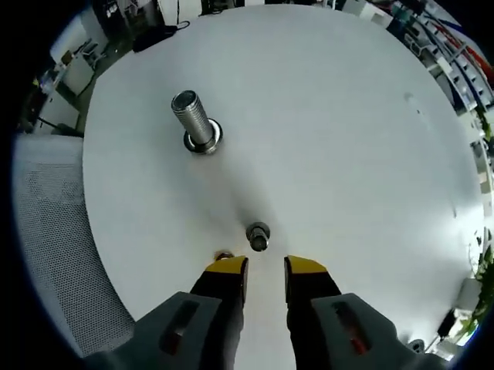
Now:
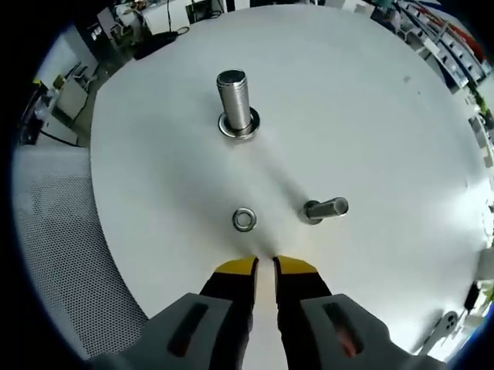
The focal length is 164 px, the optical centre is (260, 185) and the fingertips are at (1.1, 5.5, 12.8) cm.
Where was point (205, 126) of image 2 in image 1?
[177, 135]
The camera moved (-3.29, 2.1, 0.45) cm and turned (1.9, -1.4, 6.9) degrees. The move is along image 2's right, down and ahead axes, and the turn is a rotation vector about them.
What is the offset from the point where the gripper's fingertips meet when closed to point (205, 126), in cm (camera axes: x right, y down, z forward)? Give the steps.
Same point in image 1: (177, 135)
Lens distortion: too large to triangulate
Estimated depth ≈ 14.6 cm
Right of the camera ≈ -5.3 cm
Down from the camera ≈ -5.8 cm
Offset = (right, down, depth) − fingertips = (-5.3, -5.8, 14.6) − (1.1, 5.5, 12.8) = (-6.4, -11.3, 1.8) cm
Would the fingertips close on that exact spot? no
